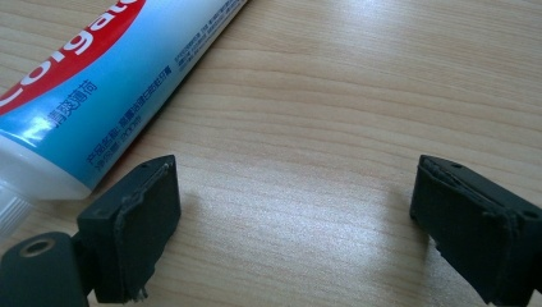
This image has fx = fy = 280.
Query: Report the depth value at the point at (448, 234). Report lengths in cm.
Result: Approximately 7.5 cm.
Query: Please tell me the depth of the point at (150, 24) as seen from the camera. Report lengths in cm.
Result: It's about 10.7 cm away.
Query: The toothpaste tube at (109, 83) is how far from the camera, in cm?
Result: Close to 9.3 cm.
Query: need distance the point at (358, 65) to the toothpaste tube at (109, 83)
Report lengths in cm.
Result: About 11.0 cm.
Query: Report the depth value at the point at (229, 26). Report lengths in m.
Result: That's 0.152 m.
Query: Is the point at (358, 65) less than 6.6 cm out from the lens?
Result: Nope
